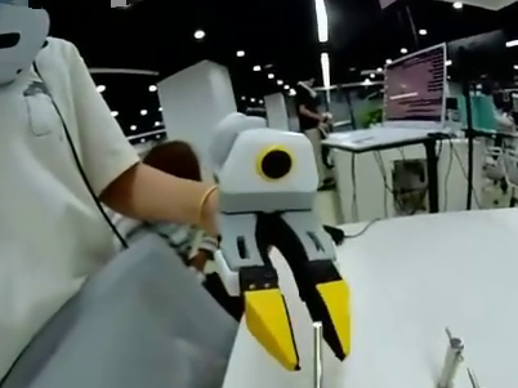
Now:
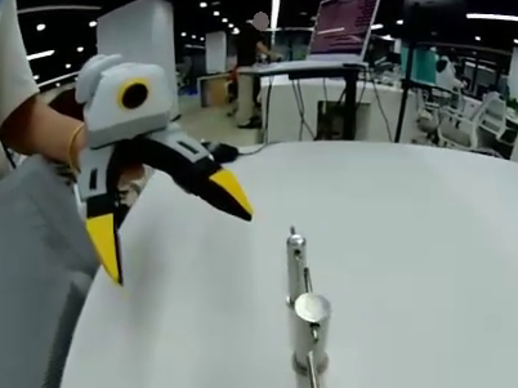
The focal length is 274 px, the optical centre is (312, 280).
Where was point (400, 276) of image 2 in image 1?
out of view
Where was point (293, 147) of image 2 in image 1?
[391, 225]
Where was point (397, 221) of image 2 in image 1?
[507, 299]
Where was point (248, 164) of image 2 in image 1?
[354, 247]
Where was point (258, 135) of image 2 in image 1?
[334, 198]
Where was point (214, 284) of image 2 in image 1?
[365, 374]
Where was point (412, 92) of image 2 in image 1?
[477, 141]
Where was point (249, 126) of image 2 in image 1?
[324, 188]
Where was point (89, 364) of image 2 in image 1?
out of view
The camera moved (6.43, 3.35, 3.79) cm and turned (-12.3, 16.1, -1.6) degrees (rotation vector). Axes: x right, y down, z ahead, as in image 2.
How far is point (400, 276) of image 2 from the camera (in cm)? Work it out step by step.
In image 1: out of view, so can't triangulate
Depth ~ 25.4 cm
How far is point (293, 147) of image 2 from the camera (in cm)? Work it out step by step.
In image 1: (391, 225)
Lens distortion: too large to triangulate
Depth ~ 49.6 cm
